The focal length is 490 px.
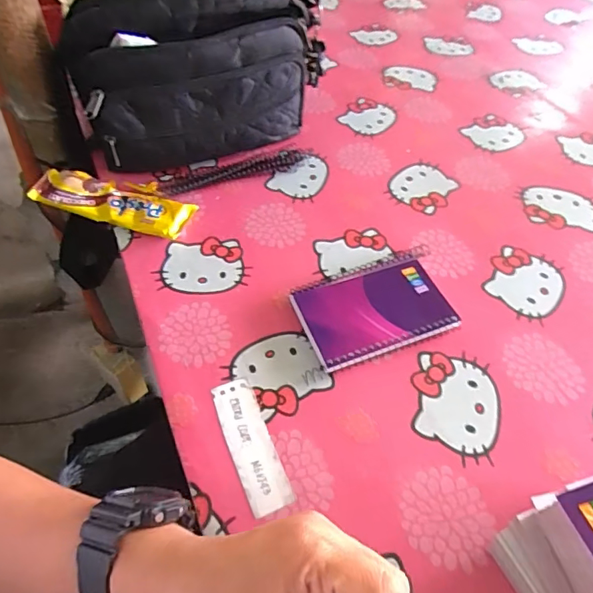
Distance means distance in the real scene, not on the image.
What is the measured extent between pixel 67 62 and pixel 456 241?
1.412ft

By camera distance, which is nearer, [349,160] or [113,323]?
[349,160]

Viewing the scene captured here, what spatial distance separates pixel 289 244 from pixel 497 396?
0.244 m

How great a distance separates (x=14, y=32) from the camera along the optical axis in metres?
0.463

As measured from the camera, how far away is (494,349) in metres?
0.427

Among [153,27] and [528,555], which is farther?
[153,27]

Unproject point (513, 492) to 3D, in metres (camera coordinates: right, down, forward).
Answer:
(0.157, 0.141, 0.353)

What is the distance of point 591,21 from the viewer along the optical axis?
2.887ft

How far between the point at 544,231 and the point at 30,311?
142.8 cm

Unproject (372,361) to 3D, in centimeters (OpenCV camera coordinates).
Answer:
(6.5, 5.6, 41.7)

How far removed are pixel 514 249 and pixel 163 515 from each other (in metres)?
0.417

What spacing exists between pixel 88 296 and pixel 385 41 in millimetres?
650

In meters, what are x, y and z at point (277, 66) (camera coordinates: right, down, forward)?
(-0.021, -0.249, 0.524)

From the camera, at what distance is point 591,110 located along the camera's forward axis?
26.63 inches

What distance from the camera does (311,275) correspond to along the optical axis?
47.9 cm

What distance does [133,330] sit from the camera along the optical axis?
0.835 metres

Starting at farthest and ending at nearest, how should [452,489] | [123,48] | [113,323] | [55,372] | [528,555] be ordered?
[55,372], [113,323], [123,48], [452,489], [528,555]

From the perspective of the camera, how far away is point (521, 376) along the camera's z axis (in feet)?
1.351

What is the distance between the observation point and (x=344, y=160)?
595mm

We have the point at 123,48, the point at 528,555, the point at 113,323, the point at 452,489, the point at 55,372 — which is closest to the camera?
the point at 528,555

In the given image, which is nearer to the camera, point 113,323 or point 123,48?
point 123,48

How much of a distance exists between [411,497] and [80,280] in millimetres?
541

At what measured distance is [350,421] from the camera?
1.269 ft
